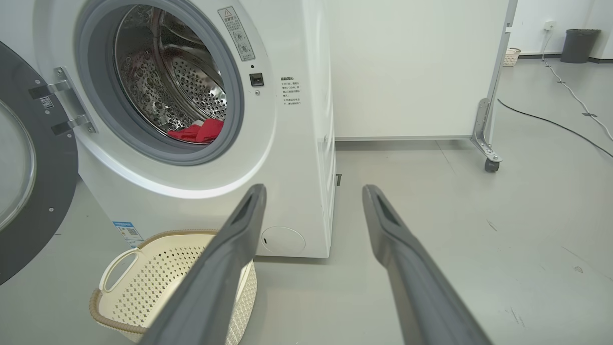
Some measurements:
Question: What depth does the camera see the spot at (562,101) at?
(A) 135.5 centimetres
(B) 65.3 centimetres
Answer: A

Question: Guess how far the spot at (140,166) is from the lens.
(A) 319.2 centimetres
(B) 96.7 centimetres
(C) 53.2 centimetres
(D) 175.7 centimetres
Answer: C

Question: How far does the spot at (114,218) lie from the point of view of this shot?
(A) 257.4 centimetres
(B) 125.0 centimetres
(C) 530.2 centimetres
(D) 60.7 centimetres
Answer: D

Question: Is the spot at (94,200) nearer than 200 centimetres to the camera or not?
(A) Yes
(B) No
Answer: A

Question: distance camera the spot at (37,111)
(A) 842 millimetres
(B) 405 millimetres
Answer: B

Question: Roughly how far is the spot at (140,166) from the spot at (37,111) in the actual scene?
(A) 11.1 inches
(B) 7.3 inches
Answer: B

